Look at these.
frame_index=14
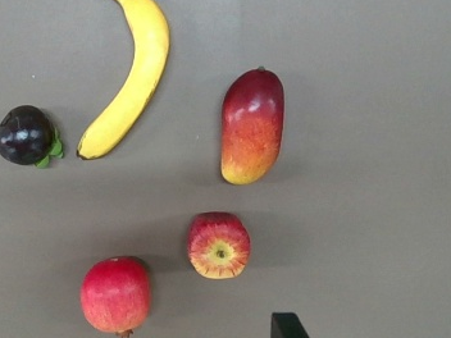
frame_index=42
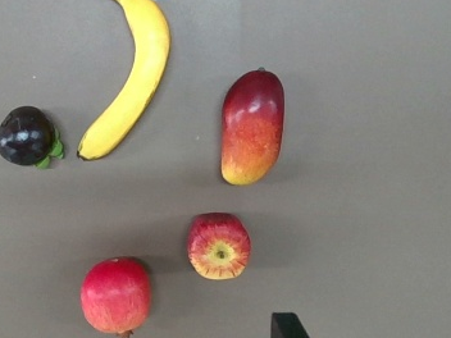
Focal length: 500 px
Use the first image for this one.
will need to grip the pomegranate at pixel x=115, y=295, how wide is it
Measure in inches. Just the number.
3.0
